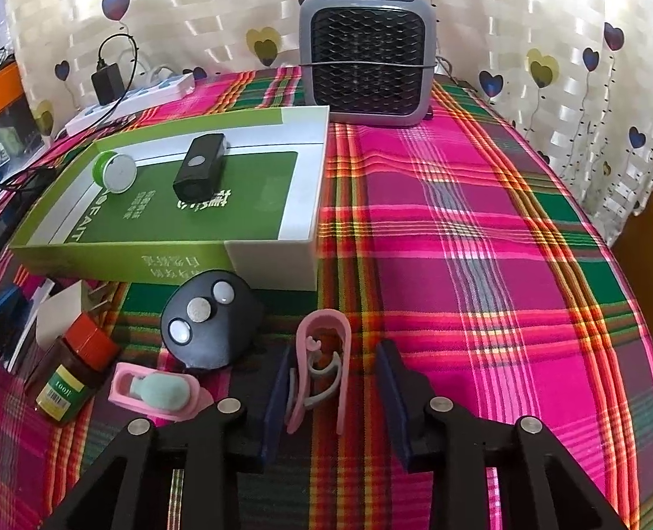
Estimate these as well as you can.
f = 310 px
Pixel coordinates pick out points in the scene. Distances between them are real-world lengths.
How far do you reckon the point at x=396, y=313 is from the point at x=205, y=51?
528mm.
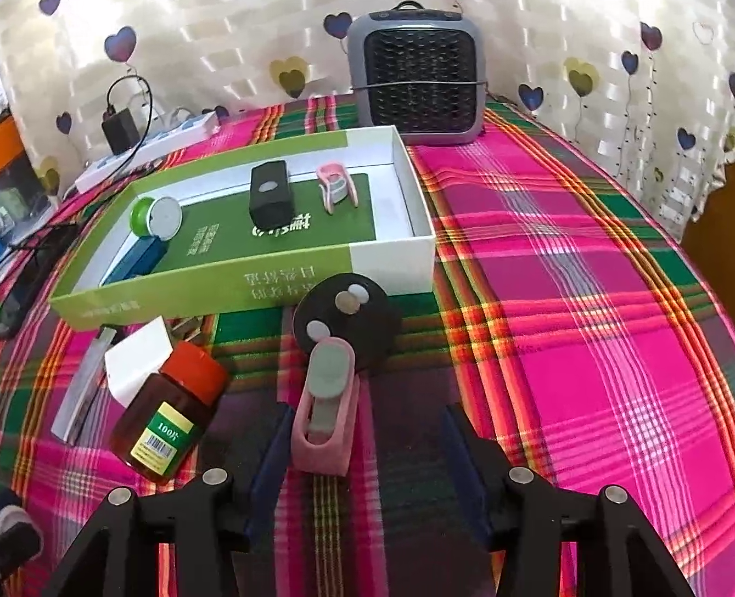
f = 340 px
How far do you reckon the point at x=107, y=176 is from the point at x=441, y=577?
589mm.
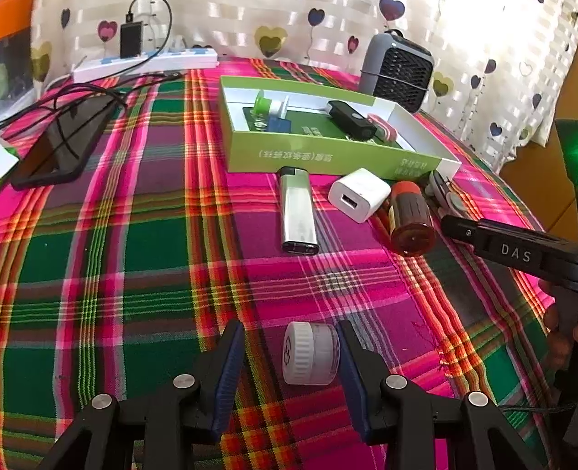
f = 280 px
How far do you reckon the point at x=132, y=236 is from the point at x=295, y=423?
132mm.
